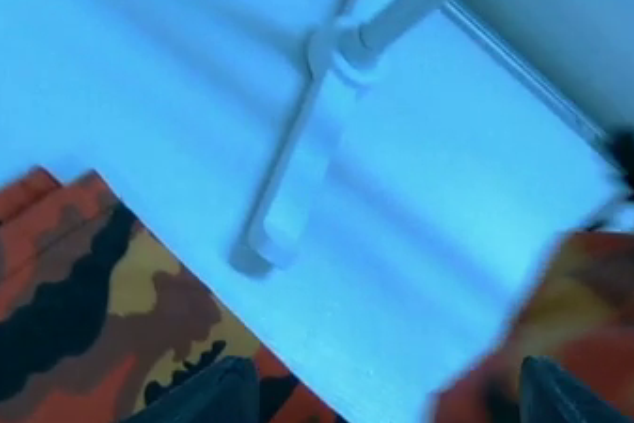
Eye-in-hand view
I need to move sideways to line up with the trousers at pixel (15, 328), and the move is 21 cm to the left.
Counting only the direction the gripper points, the trousers at pixel (15, 328) is ahead of the jaw tips by 15 cm.
